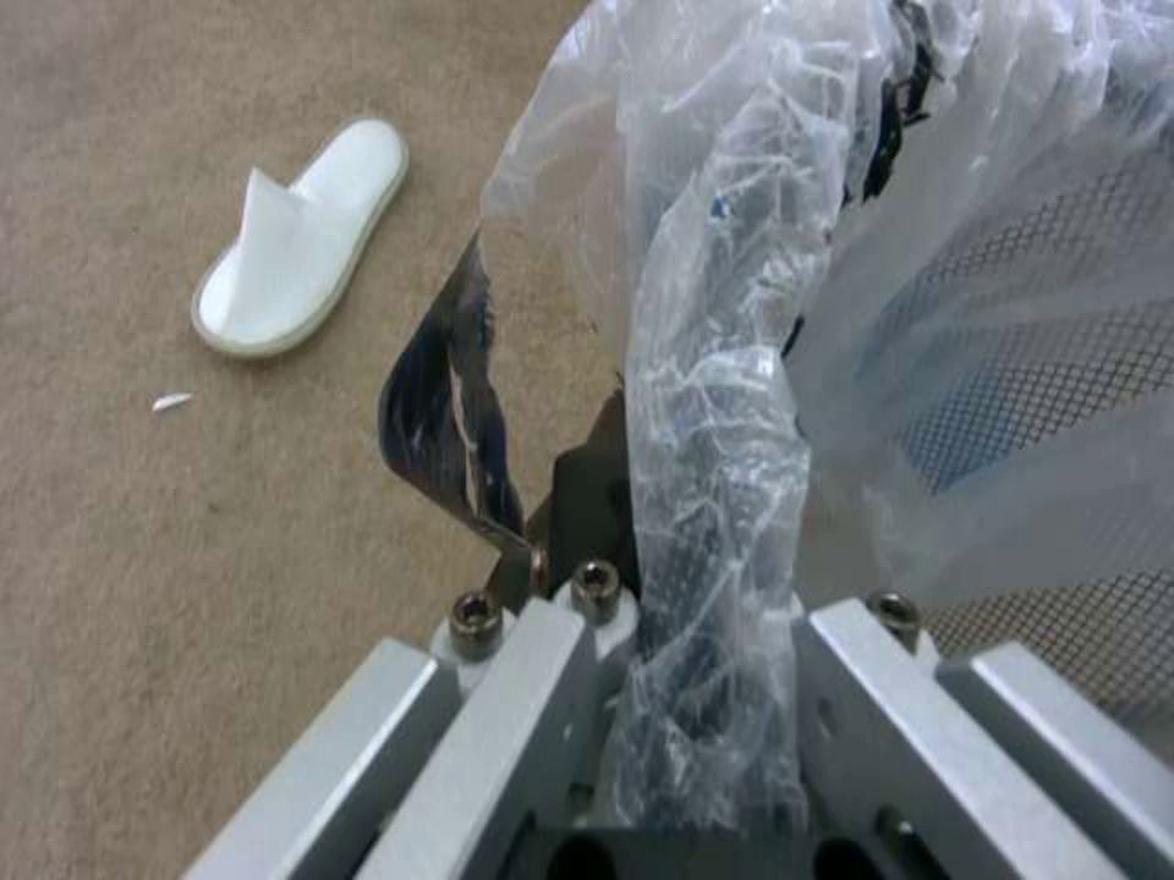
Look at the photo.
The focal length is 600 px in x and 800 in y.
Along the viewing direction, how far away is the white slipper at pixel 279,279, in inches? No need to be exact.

About 20 in.

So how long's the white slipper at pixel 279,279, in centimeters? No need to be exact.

Around 24 cm, longest side.

